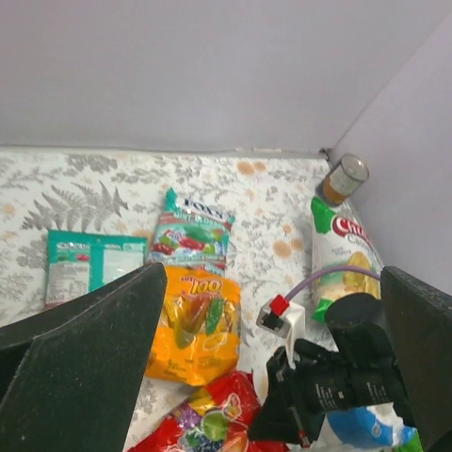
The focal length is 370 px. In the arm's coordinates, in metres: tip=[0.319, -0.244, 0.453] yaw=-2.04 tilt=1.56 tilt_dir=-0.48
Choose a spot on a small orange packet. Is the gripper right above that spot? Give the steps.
Small orange packet: pixel (198, 336)
Going straight down, the gripper lands at: (104, 438)
Offset right in the image ≈ 0.081 m
Offset up in the image ≈ 0.126 m
Image right, in the arm's axes = (cos(yaw), sin(yaw)) = (cos(-2.04), sin(-2.04)) = (-0.452, -0.892)
Image up, in the arm's axes = (-sin(yaw), cos(yaw)) = (0.892, -0.452)
Move = offset right · image right + offset up · image up = 0.081 · (-0.452, -0.892) + 0.126 · (0.892, -0.452) = (0.076, -0.129) m
New position = tip + move = (0.319, -0.244) + (0.076, -0.129) = (0.395, -0.373) m
Length of the move = √(0.076² + (-0.129)²) = 0.150 m
Lined up (within 0.02 m)? 0.150 ≥ 0.02, so no
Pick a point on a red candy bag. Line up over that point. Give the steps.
Red candy bag: pixel (212, 423)
Going straight down, the gripper lands at: (104, 438)
Offset right in the image ≈ 0.112 m
Offset up in the image ≈ 0.018 m
Image right, in the arm's axes = (cos(yaw), sin(yaw)) = (cos(-2.04), sin(-2.04)) = (-0.452, -0.892)
Image up, in the arm's axes = (-sin(yaw), cos(yaw)) = (0.892, -0.452)
Move = offset right · image right + offset up · image up = 0.112 · (-0.452, -0.892) + 0.018 · (0.892, -0.452) = (-0.035, -0.108) m
New position = tip + move = (0.319, -0.244) + (-0.035, -0.108) = (0.284, -0.352) m
Length of the move = √((-0.035)² + (-0.108)²) = 0.114 m
Lined up before moving (within 0.02 m)? 0.114 ≥ 0.02, so no
